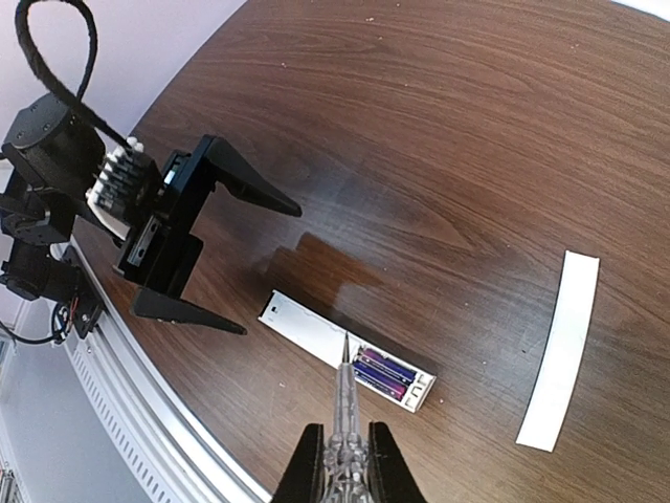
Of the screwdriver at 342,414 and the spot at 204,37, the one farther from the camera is the spot at 204,37.
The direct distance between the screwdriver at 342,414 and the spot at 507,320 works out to eight inches.
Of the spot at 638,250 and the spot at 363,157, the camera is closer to the spot at 638,250.
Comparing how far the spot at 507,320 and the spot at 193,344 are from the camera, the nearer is the spot at 507,320.
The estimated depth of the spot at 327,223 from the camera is thirteen inches.
